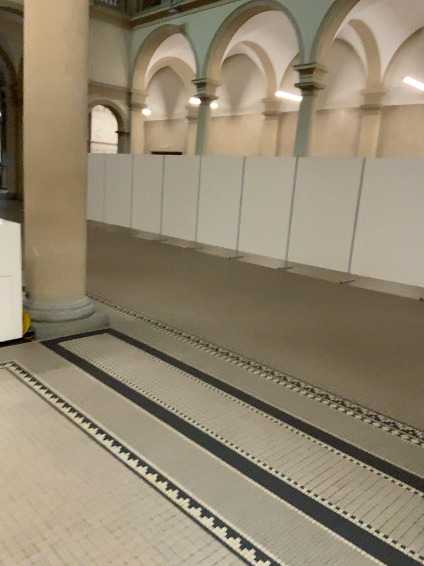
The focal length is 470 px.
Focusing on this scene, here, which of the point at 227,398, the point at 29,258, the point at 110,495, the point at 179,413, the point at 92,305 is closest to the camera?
the point at 110,495

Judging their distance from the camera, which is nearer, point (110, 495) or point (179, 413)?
point (110, 495)

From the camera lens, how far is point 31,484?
2232 mm

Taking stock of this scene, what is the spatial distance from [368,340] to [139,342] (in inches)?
87.4

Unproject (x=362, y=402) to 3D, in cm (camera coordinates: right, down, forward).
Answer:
(105, 85, 331)

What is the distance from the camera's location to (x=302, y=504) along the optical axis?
221 cm

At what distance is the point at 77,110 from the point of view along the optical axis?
3.97 metres

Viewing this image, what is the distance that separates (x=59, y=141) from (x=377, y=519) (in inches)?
140

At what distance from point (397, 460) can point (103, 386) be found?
6.26 ft

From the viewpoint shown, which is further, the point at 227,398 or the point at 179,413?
the point at 227,398

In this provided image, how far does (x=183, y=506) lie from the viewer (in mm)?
2137

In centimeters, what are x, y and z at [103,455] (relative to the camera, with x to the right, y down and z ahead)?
(-57, 91, 248)

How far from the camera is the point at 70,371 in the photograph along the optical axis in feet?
11.4

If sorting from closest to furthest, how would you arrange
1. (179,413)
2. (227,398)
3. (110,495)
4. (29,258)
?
(110,495)
(179,413)
(227,398)
(29,258)

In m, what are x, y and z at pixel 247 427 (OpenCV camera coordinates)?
(0.21, 0.89, 2.89)

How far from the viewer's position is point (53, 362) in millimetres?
3605

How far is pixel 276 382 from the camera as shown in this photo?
3.59 metres

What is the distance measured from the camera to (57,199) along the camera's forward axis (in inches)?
161

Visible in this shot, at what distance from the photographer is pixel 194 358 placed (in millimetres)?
3955

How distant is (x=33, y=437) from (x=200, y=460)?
3.08ft

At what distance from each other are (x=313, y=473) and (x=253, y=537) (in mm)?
599

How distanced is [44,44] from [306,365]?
339 cm
